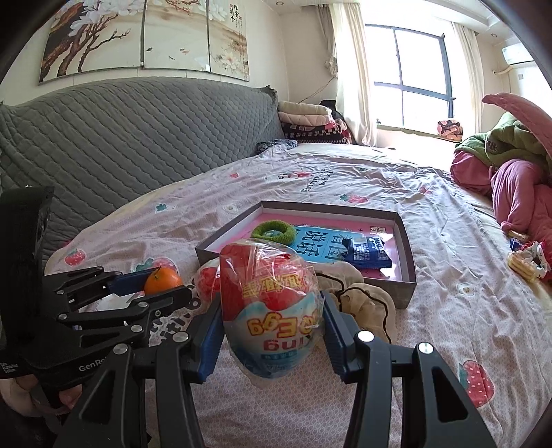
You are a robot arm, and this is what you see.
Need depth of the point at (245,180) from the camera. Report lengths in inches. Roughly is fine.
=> 28 inches
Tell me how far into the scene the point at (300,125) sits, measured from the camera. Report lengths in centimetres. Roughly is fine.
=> 182 centimetres
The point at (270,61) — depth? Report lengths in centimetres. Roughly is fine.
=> 186 centimetres
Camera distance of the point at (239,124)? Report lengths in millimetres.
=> 1254 millimetres
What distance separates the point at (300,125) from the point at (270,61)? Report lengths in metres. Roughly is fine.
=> 1.09 metres
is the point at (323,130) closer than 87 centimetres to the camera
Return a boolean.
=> False
